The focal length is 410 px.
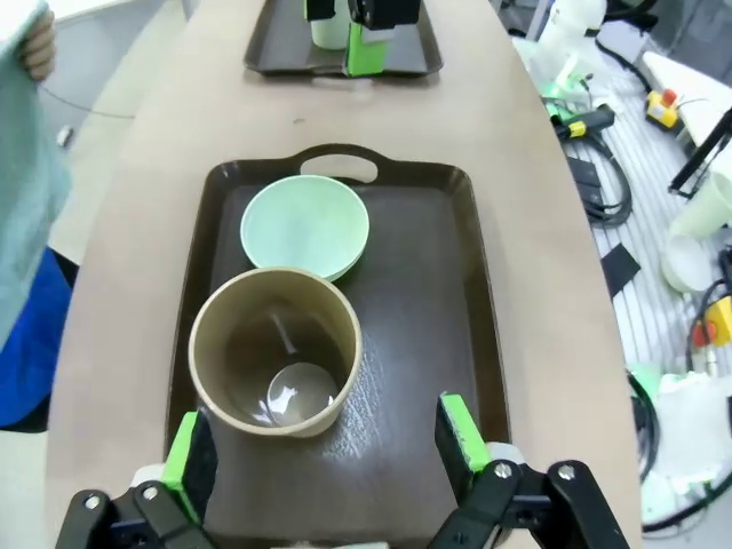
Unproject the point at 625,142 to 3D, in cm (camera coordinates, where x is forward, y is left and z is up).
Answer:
(74.3, -59.0, 31.1)

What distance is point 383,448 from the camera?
33.2 cm

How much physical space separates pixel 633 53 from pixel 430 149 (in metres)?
2.21

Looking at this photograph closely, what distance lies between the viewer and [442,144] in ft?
1.61

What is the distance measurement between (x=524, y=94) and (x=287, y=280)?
1.730ft

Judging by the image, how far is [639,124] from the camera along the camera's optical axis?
783 mm

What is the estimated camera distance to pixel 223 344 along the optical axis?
9.45 inches

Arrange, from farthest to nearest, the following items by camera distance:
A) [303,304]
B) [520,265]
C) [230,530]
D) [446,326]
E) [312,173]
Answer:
[312,173]
[520,265]
[446,326]
[230,530]
[303,304]

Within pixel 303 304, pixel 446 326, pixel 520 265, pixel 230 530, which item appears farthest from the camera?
pixel 520 265

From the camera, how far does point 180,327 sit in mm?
346

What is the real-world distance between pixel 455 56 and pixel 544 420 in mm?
548

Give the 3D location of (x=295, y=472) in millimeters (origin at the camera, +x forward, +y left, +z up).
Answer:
(321, 51, -158)

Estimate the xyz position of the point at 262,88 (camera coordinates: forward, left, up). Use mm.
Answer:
(527, 132, 273)

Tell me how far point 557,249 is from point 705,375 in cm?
30.0

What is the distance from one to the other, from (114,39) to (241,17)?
81.71 inches

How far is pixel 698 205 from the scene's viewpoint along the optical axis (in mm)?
546

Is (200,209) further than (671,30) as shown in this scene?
No

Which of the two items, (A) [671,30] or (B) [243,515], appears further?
(A) [671,30]

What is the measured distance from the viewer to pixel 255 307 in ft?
0.80

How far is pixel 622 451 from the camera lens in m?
0.34

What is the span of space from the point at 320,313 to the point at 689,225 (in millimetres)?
721

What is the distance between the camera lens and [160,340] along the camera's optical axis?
36.8 centimetres

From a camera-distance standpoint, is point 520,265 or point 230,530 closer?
point 230,530
